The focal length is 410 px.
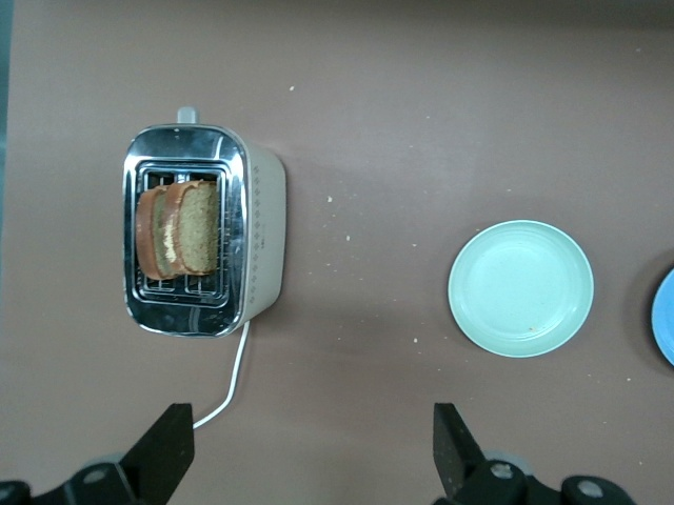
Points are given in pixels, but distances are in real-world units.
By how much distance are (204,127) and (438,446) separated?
42.6 cm

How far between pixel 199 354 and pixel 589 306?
604mm

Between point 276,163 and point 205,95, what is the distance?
18.2 centimetres

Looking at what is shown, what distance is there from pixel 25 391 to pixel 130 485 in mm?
834

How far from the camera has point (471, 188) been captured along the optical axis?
599 millimetres

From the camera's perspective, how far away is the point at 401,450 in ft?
2.129

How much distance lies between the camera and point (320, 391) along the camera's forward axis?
658 millimetres

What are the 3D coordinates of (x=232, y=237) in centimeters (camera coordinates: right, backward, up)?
(-12.4, -46.7, 2.3)

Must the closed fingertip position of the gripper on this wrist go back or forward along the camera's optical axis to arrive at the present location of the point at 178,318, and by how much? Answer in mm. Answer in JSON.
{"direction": "forward", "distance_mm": 316}

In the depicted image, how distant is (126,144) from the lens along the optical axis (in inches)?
26.12

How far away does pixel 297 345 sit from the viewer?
656 millimetres

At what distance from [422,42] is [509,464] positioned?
0.612 metres

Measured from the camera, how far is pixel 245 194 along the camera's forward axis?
46.3 centimetres

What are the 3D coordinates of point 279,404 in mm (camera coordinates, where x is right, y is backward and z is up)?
(-100, -669, -242)

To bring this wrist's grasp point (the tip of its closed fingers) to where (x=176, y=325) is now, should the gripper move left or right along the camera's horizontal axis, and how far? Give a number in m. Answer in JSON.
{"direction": "left", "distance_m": 0.184}

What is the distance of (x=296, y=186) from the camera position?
632mm

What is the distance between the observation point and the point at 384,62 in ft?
1.964

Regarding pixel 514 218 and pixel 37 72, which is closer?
pixel 514 218

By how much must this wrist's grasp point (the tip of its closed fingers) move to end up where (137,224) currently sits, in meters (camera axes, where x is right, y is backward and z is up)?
(-0.204, -0.264, 0.097)

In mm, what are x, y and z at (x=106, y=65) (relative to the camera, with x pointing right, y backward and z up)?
(-379, -655, 311)

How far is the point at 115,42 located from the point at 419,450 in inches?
32.10

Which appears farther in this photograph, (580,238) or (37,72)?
(37,72)

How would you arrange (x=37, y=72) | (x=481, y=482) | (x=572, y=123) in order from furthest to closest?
(x=37, y=72), (x=572, y=123), (x=481, y=482)

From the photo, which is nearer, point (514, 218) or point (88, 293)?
point (514, 218)

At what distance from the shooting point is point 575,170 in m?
0.578

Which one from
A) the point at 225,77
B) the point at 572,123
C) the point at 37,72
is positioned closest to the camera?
the point at 572,123

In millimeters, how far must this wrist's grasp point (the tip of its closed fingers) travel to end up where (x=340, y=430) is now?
542
